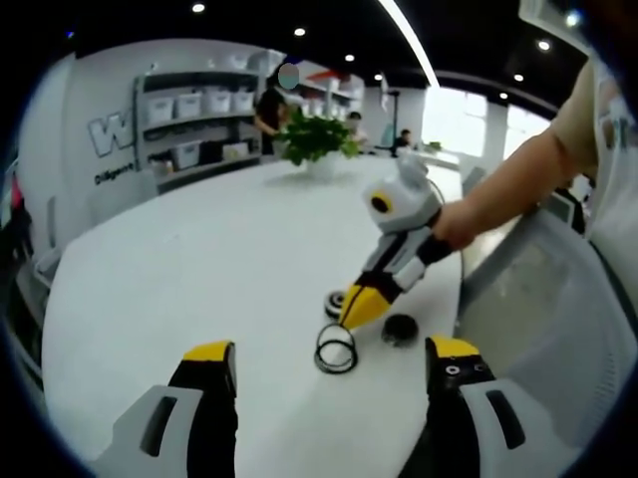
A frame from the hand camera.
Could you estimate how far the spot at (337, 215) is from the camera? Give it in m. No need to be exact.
0.55 meters
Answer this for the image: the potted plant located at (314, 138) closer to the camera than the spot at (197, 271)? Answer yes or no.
no
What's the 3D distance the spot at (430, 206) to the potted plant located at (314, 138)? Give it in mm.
692 millimeters
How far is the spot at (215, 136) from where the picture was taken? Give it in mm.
2186 millimeters
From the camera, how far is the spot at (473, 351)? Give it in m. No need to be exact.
0.08 meters
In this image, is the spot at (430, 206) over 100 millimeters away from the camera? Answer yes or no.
yes
